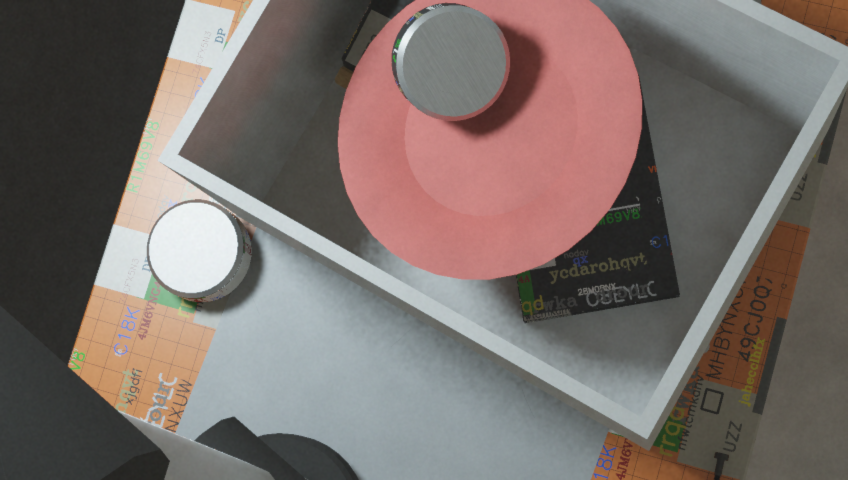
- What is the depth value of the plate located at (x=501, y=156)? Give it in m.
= 1.12
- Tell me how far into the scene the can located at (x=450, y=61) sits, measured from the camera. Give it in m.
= 1.09
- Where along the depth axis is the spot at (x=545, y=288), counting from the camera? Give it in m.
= 1.22
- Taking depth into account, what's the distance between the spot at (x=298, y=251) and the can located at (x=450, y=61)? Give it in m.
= 0.27
